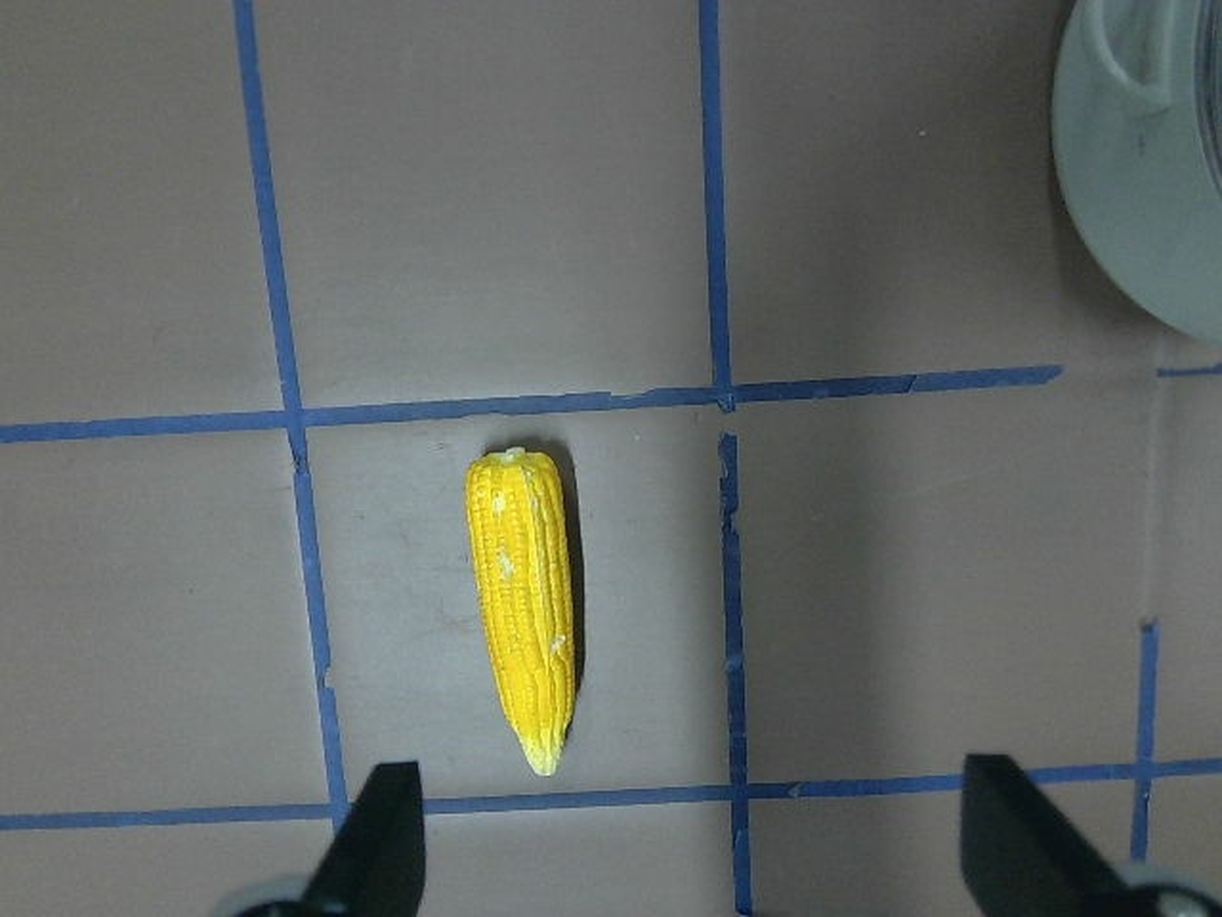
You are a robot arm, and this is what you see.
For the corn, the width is 2 inches.
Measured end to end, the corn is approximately 7 inches.
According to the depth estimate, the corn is 18 inches from the camera.
